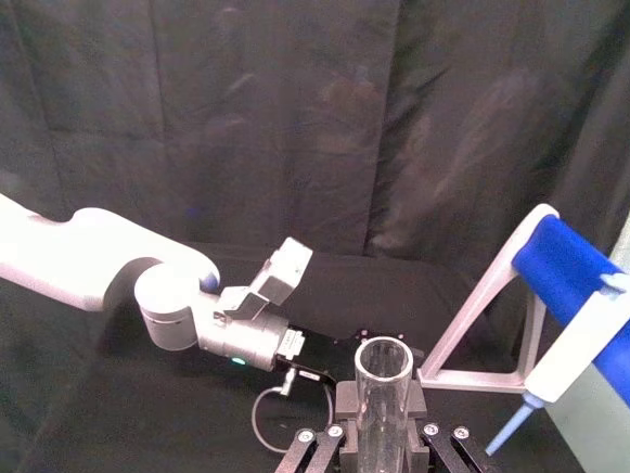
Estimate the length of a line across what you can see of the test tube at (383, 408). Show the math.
Physical size ≈ 1.7 cm
Endpoints: (358, 408), (406, 408)
Size in pixels = 406 − 358 = 48 px
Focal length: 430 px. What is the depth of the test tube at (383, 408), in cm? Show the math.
Distance from the camera = focal length × physical size ÷ size in pixels = 430 × 1.7 ÷ 48 = 15.2 cm
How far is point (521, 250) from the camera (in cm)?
48.0
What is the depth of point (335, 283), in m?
0.784
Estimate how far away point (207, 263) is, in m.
0.469
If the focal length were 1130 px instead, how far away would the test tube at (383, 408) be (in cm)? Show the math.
Distance from the camera = focal length × physical size ÷ size in pixels = 1130 × 1.7 ÷ 48 = 40.0 cm
